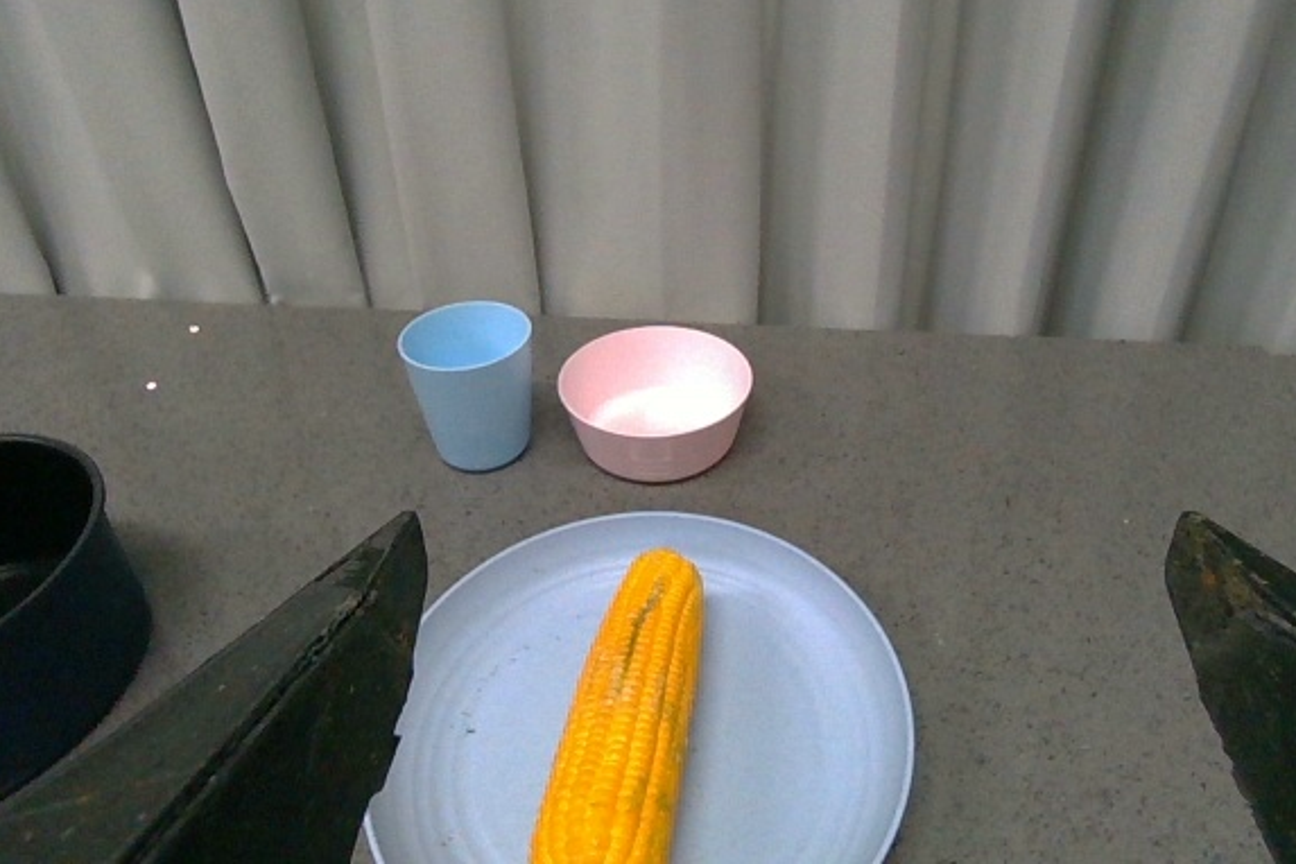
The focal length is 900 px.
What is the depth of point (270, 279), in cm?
73.1
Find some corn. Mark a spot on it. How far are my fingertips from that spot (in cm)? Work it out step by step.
Where the fingertips would meet: at (775, 534), depth ≈ 10.0 cm
Corn: at (609, 801), depth ≈ 31.3 cm
Ahead = object depth - fingertip depth = 31.3 - 10.0 = 21.3 cm
Right of the fingertips ≈ -4.1 cm
Down from the fingertips ≈ 14.2 cm
Total distance = √(ahead² + right² + down²) = √(21.3² + (-4.1)² + 14.2²) = 25.9 cm
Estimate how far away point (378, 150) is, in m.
0.677
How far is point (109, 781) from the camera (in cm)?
6.2
